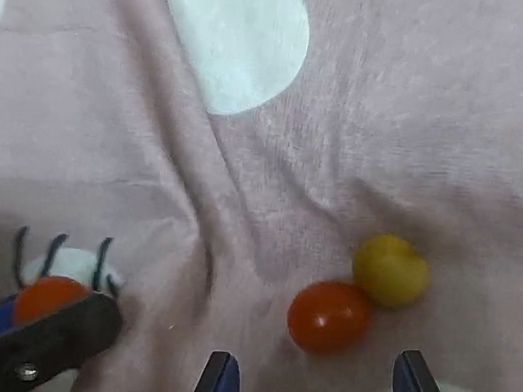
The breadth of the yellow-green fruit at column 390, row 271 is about 0.029 m.
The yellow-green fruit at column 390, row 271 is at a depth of 0.153 m.
